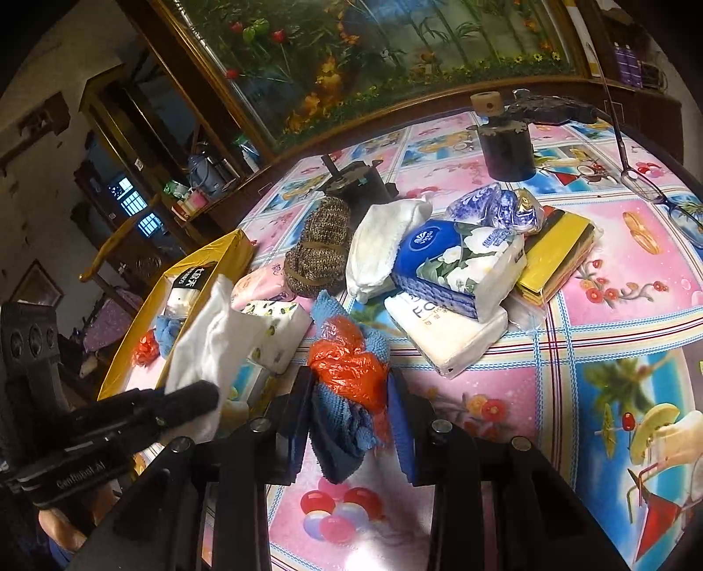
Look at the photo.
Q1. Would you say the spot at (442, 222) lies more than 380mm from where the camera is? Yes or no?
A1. no

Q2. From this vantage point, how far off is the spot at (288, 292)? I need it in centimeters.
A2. 25.2

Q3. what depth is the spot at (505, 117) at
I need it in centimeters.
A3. 19.6

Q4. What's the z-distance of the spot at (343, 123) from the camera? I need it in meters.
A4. 1.182

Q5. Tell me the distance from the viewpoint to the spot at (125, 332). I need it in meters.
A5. 2.661

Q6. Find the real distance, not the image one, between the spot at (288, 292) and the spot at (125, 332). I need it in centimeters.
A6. 377.0

